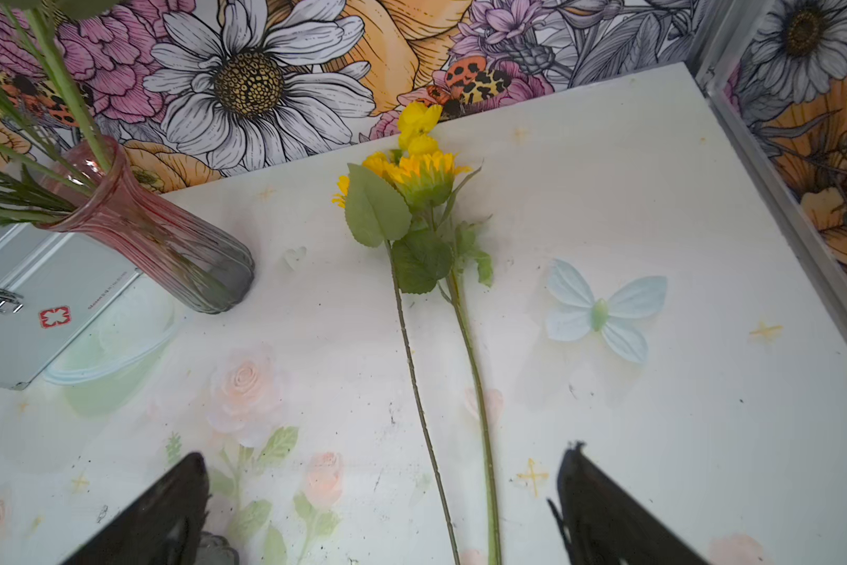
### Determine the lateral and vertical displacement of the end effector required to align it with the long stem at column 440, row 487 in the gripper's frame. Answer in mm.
right by 52 mm, then down by 219 mm

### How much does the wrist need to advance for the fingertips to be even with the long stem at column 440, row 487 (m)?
0.137 m

